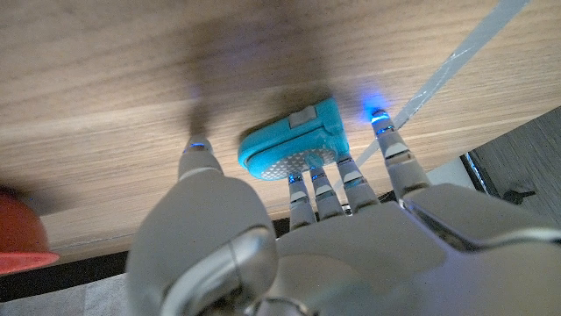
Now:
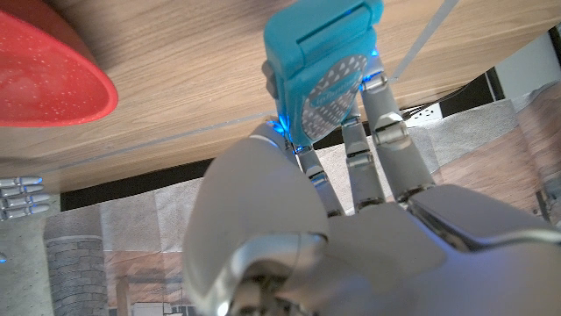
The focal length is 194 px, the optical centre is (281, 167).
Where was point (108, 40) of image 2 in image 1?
[65, 200]
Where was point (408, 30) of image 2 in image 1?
[329, 178]
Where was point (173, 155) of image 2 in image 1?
[118, 246]
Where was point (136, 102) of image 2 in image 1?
[83, 223]
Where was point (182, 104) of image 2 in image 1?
[134, 220]
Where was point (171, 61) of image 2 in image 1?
[126, 203]
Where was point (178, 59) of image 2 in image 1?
[134, 201]
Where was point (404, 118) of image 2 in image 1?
[346, 212]
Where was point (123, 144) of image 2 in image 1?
[58, 246]
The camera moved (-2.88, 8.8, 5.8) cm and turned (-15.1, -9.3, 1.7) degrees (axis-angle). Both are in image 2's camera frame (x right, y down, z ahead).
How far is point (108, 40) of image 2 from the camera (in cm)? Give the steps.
Same point in image 1: (65, 200)
Lens distortion: small, but non-square pixels can throw off triangulation
Depth: about 18.3 cm
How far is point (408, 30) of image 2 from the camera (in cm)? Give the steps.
Same point in image 1: (329, 178)
Lens distortion: small, but non-square pixels can throw off triangulation
Depth: about 24.3 cm
